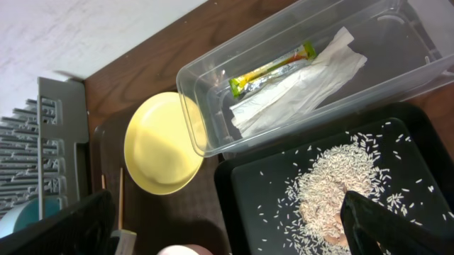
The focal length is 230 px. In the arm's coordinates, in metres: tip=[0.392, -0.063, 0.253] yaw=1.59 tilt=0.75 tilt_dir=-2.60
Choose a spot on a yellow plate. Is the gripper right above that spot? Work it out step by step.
Yellow plate: at (163, 159)
Spot straight below the gripper: (303, 185)
Gap right in the picture ≈ -0.247 m
Gap up in the picture ≈ 0.042 m
Picture right, in the arm's axes = (cos(yaw), sin(yaw)) = (cos(1.59), sin(1.59)) = (-0.019, 1.000)
Picture up, in the arm's axes = (-sin(yaw), cos(yaw)) = (-1.000, -0.019)
Move = gap right × picture right + gap up × picture up = -0.247 × (-0.019, 1.000) + 0.042 × (-1.000, -0.019) = (-0.037, -0.248) m
Goal = tip + move = (0.392, -0.063) + (-0.037, -0.248) = (0.355, -0.311) m
Length of the move = √((-0.037)² + (-0.248)²) = 0.251 m
Lined up (within 0.02 m)? 0.251 ≥ 0.02, so no
